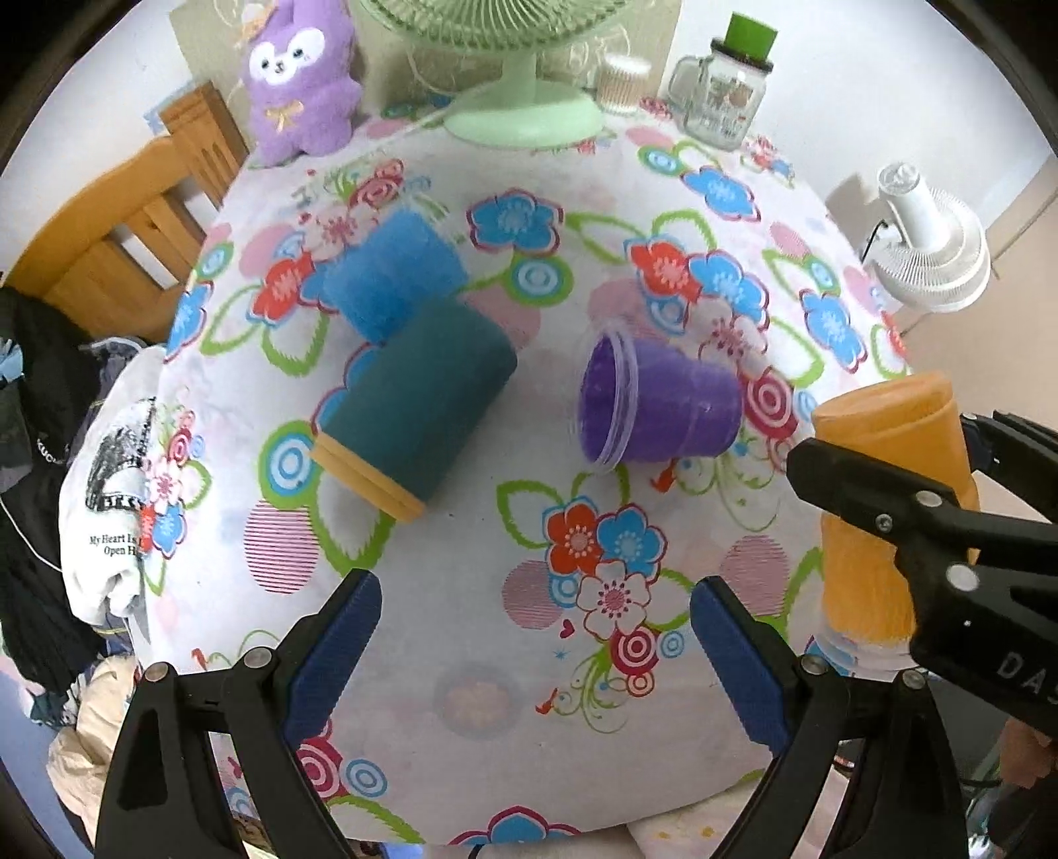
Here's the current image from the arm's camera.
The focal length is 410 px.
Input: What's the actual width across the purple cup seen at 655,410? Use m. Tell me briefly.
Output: 0.060 meters
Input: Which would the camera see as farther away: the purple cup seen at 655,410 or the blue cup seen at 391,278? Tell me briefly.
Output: That's the blue cup.
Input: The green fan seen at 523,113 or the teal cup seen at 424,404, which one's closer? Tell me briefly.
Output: Should be the teal cup.
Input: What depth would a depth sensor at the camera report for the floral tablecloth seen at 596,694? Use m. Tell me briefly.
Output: Approximately 0.198 meters.
